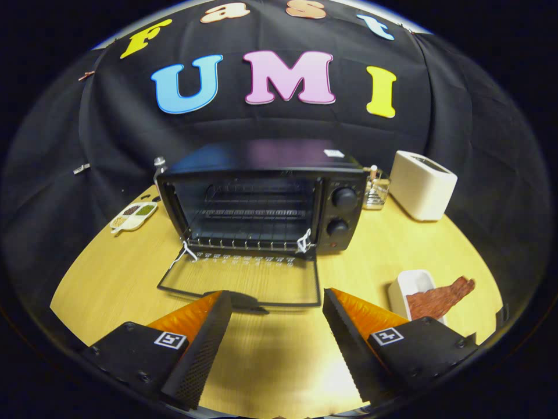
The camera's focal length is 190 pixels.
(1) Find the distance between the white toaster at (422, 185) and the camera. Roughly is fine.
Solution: 0.39 meters
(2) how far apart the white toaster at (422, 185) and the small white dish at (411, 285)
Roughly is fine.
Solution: 0.31 meters
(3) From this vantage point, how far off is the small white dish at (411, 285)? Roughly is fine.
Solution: 0.24 meters
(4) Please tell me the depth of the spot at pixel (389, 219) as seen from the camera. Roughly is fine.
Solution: 0.46 meters
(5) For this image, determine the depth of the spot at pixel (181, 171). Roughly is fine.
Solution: 0.26 meters
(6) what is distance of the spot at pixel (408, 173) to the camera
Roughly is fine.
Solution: 0.45 meters
